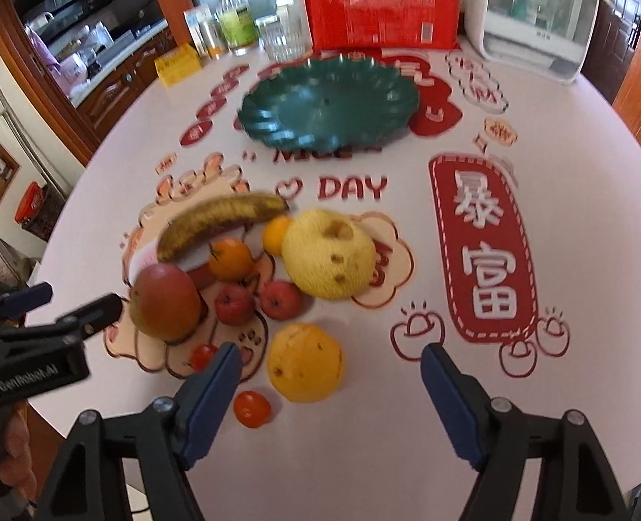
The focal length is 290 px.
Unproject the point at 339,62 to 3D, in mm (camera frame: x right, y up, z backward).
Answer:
(27, 314, -377)

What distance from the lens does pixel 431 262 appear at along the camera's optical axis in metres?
0.237

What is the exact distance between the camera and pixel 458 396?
0.076 m

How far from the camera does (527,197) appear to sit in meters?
0.251

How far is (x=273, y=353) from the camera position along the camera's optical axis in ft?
0.580

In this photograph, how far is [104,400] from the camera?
221mm

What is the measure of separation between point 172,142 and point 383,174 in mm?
332

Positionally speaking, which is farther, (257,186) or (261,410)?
(257,186)

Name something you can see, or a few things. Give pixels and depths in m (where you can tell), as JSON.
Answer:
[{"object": "cartoon-covered desk", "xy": [589, 237]}, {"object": "orange", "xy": [306, 363], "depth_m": 0.169}]

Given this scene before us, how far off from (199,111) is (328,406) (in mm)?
475

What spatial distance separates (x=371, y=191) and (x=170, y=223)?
0.206 meters

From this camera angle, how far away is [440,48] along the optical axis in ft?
1.364

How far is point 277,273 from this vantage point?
25.3 centimetres

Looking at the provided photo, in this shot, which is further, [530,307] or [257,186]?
[257,186]

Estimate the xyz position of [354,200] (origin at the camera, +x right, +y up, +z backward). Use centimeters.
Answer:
(3.3, 6.0, -27.8)

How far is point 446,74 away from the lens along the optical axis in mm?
375

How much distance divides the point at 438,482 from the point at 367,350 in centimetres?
12.5

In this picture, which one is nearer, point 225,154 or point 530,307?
point 530,307
